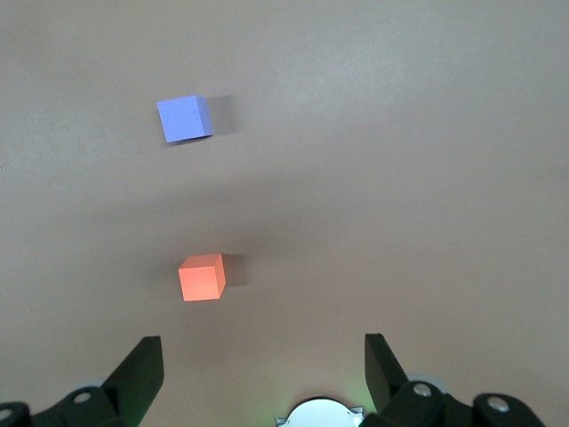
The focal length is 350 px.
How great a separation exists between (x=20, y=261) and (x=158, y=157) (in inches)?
13.45

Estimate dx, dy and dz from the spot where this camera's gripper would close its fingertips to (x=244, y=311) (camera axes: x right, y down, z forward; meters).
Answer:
(-0.069, 0.126, 0.495)

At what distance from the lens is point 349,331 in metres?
0.665

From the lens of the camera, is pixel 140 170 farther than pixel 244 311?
No

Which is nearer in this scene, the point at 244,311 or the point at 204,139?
the point at 204,139

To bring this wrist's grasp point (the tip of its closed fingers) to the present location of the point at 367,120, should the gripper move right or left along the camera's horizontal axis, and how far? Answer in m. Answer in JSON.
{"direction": "right", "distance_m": 0.143}

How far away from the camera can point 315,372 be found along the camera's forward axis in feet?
2.269

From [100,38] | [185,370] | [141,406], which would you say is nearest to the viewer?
[141,406]

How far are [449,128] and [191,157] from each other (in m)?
0.432

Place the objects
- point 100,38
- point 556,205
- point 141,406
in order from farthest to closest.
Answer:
point 556,205 > point 100,38 > point 141,406

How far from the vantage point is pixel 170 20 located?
0.529m

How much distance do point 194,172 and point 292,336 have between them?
363mm

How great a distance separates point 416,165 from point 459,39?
0.657 ft

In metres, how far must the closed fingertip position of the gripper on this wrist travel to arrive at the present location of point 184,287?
0.454

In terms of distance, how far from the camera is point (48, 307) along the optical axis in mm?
665

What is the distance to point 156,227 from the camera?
0.618 m

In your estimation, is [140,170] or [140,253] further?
[140,253]

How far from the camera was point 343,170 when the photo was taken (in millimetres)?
585

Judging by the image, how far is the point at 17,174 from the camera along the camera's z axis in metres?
0.597

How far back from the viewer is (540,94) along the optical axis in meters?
0.547

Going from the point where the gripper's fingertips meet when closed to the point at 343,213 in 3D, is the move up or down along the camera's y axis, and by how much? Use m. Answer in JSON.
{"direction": "up", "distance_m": 0.061}

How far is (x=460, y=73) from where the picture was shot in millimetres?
541

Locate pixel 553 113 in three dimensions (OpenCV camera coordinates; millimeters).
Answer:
(433, -165, 553)

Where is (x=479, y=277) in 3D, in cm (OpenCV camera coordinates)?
(35.6, 11.5, 63.0)

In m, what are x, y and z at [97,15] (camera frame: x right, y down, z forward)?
(-0.294, -0.310, 0.529)

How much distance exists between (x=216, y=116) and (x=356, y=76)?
23.5cm

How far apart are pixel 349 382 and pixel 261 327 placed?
217 millimetres
